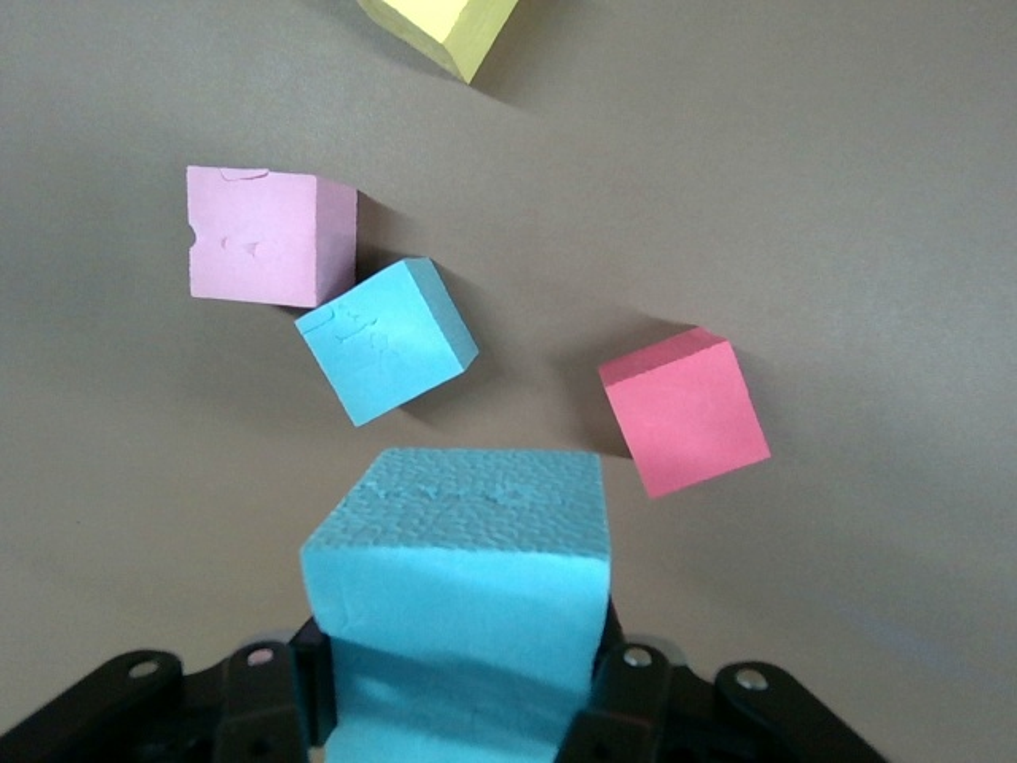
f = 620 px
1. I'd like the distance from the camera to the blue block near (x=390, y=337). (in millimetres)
288
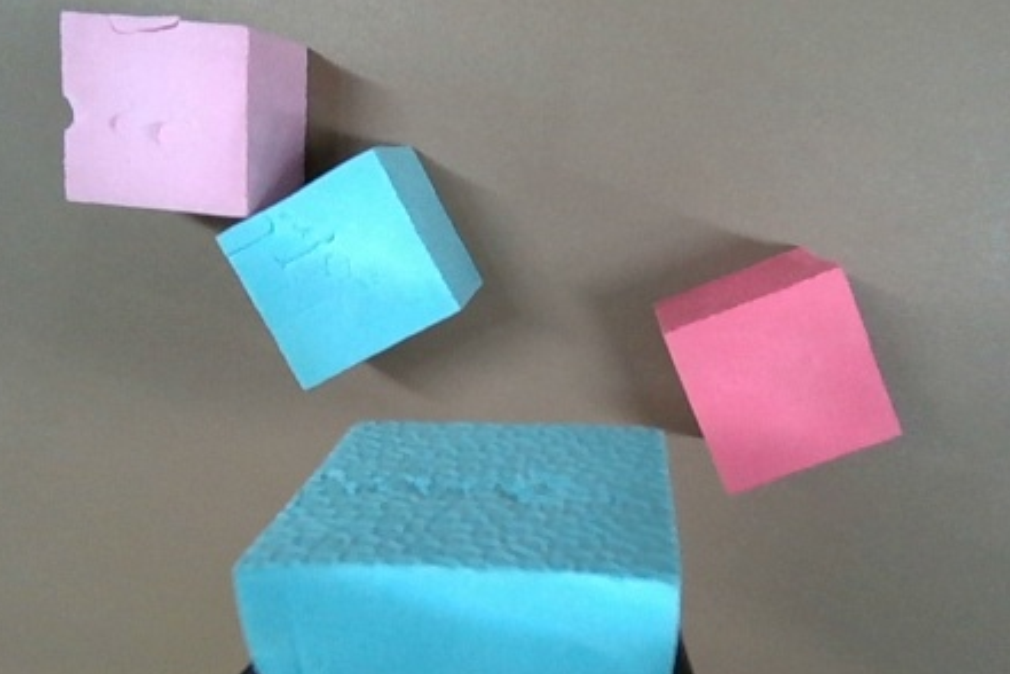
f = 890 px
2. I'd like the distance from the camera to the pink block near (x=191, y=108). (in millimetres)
281
